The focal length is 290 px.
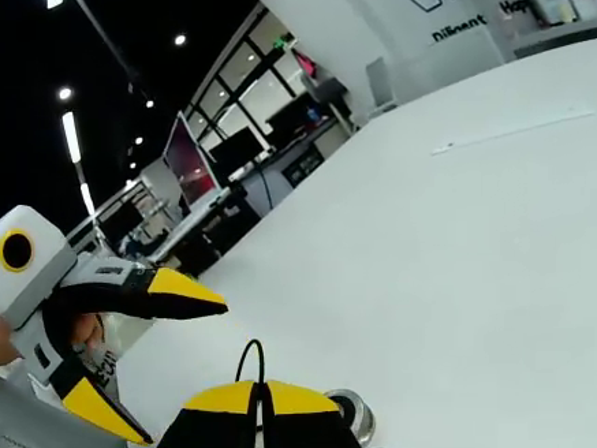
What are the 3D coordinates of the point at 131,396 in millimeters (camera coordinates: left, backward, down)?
(231, -308, 249)

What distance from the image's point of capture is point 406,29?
5.814 feet

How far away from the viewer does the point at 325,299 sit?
283mm

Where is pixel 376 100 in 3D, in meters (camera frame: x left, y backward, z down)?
(-0.673, -2.205, -1.027)

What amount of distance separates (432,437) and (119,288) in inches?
7.96

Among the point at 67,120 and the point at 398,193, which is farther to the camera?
the point at 67,120

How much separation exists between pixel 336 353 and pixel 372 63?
2.351m

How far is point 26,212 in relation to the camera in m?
0.126

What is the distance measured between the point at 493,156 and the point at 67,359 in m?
0.467

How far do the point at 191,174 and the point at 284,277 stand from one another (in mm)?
539

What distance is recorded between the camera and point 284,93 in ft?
11.719

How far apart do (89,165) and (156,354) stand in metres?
4.127

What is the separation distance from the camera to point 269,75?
3.512m

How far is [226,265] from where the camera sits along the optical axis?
0.593 meters

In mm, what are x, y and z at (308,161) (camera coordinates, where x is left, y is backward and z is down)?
(-83, -2289, -498)

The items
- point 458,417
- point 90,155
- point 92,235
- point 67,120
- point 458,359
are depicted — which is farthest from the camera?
point 92,235

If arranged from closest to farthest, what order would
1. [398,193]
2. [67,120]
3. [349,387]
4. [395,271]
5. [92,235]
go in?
[349,387]
[395,271]
[398,193]
[67,120]
[92,235]

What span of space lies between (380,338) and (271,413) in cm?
14.0

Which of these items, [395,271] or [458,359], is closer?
[458,359]

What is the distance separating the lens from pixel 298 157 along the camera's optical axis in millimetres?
2242

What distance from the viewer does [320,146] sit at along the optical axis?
7.767ft

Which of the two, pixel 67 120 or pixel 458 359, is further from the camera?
pixel 67 120

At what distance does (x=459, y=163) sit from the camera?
0.350 metres
